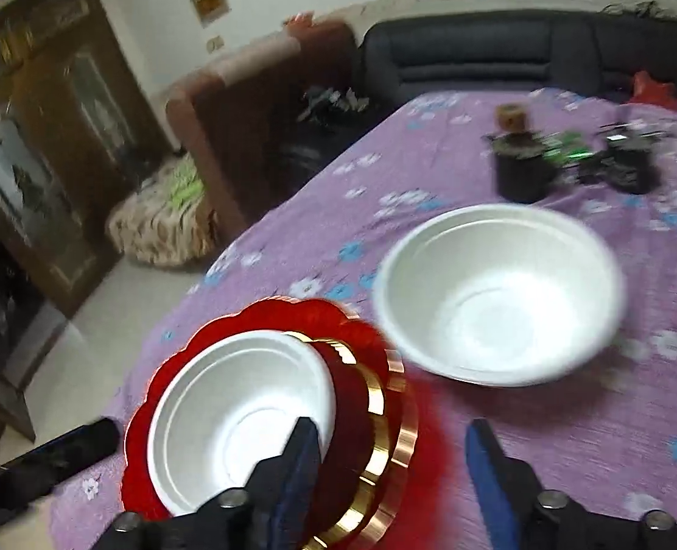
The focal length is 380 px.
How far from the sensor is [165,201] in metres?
1.898

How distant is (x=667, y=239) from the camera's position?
236 millimetres

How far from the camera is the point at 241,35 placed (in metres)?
1.942

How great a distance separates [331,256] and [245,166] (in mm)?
1125

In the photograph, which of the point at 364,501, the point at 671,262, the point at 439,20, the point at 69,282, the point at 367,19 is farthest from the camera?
the point at 69,282

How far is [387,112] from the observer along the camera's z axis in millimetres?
1449

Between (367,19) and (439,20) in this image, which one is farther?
(367,19)

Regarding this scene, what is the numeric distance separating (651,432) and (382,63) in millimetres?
1613

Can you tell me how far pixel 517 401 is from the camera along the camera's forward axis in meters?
0.199

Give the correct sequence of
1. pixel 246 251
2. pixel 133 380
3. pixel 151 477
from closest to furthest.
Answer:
1. pixel 151 477
2. pixel 133 380
3. pixel 246 251

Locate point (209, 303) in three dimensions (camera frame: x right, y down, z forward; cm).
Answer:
(-13.2, 2.6, 36.4)

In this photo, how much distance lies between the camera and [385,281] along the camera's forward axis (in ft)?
0.776

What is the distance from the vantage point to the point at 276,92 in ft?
4.412

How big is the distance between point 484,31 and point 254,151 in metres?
0.983

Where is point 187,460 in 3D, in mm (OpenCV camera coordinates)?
(-105, 118, 213)

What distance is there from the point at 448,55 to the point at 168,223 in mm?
1478

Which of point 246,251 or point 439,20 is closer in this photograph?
point 246,251

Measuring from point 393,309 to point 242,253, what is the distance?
233mm

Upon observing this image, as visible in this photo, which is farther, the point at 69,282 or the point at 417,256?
the point at 69,282

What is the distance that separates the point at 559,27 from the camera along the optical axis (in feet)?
3.115

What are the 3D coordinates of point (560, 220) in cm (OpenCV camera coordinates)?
(15.1, -4.2, 22.4)

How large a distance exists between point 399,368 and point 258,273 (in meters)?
0.214

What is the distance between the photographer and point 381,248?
0.340 meters
